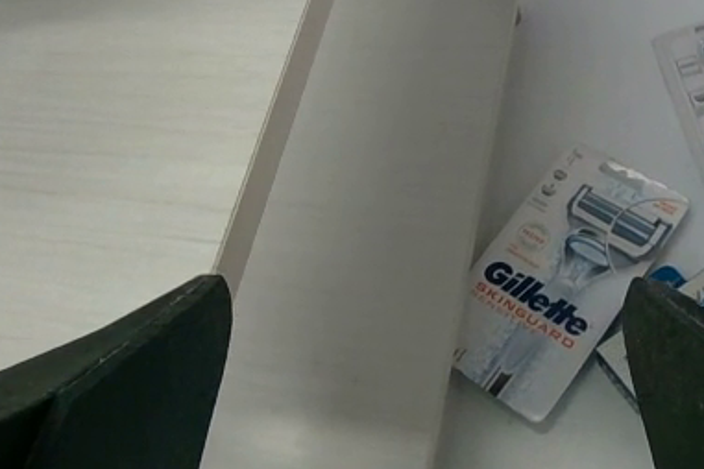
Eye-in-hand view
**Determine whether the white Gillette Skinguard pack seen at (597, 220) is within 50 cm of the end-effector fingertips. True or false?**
True

